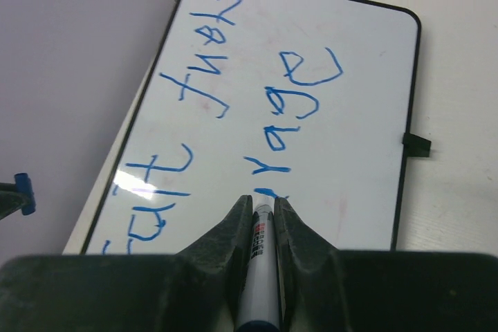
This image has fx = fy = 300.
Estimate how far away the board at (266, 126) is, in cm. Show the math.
True size ≈ 30.6 cm
Edge pixels: (128, 126), (409, 126)
Size in pixels = 409 - 128 = 281 px
Distance = focal length * true size / size in pixels = 300 * 30.6 / 281 = 32.7 cm
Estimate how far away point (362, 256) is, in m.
0.033
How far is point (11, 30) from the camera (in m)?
0.541
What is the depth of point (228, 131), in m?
0.323
